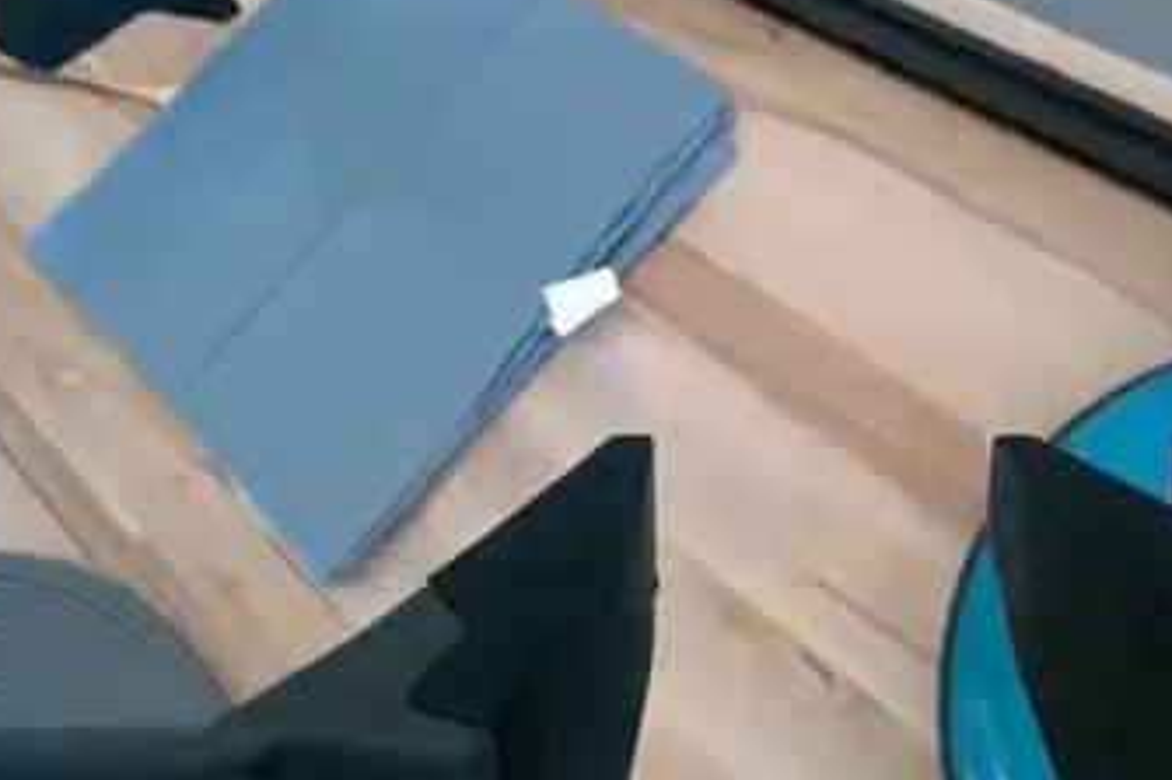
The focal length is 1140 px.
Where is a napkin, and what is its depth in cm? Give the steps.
Position in the image: (390, 239)
Endpoints: (178, 418), (587, 0)
Size in the image = sqrt((587 - 178)^2 + (418 - 0)^2) = 585 px
True size ≈ 24.1 cm
Distance = focal length * true size / size in the image = 1140 * 24.1 / 585 = 47.0 cm
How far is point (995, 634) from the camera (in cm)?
31.8
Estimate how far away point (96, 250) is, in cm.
51.2
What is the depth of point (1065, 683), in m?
0.088
